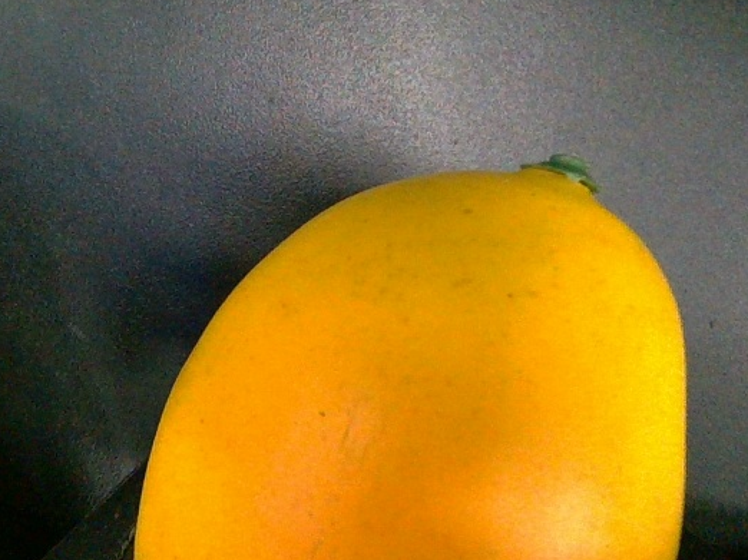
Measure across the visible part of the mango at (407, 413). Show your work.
Real span ~ 5.8 cm
Edges: (164, 413), (685, 413)
Span in pixels = 685 - 164 = 521 px
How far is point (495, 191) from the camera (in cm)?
6.2
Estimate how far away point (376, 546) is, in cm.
5.4
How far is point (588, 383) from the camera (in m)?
0.055
